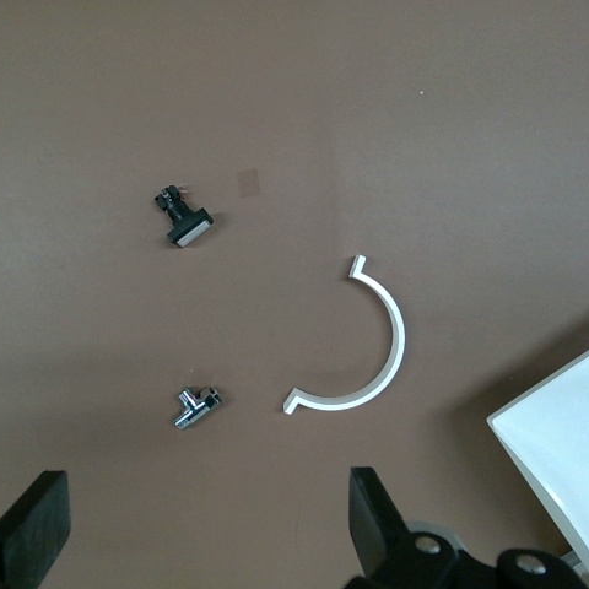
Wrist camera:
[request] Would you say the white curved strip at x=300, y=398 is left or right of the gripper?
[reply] right
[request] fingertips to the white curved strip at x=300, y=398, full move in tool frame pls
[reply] 75 mm to the right; 81 mm down; 368 mm forward
